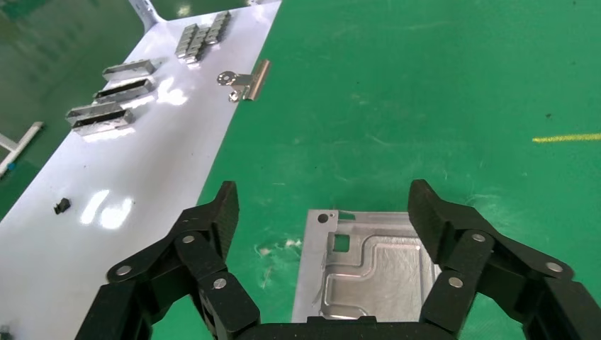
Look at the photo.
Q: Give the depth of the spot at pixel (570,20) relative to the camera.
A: The z-distance from the camera to the spot at pixel (570,20) is 12.6 inches.
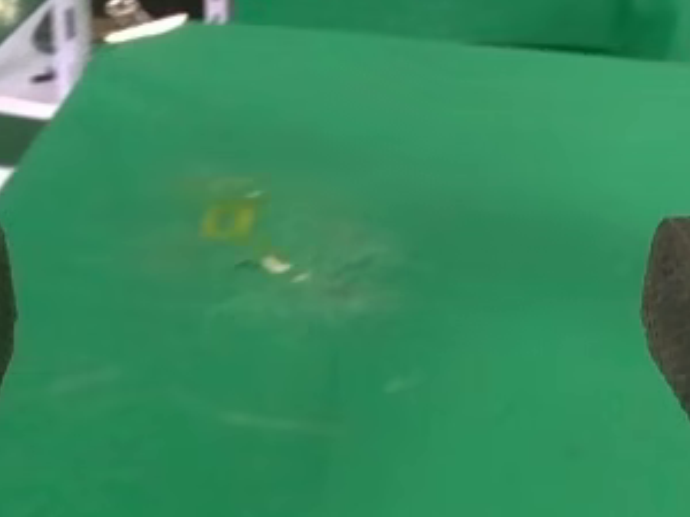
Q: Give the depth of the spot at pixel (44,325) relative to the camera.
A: The z-distance from the camera to the spot at pixel (44,325) is 21.3 inches.
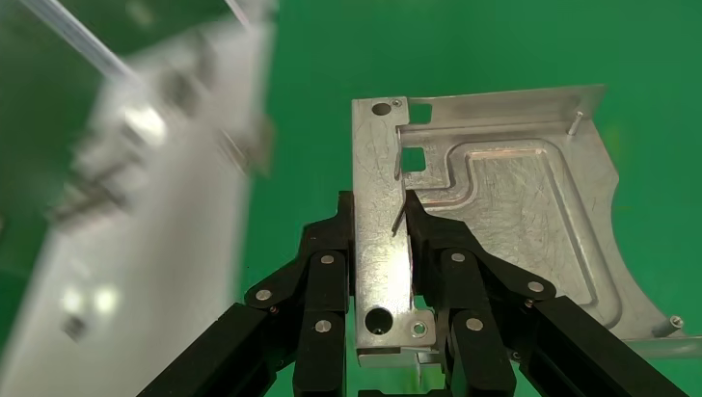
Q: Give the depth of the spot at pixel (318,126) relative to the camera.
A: The z-distance from the camera to the spot at pixel (318,126) is 16.1 inches.
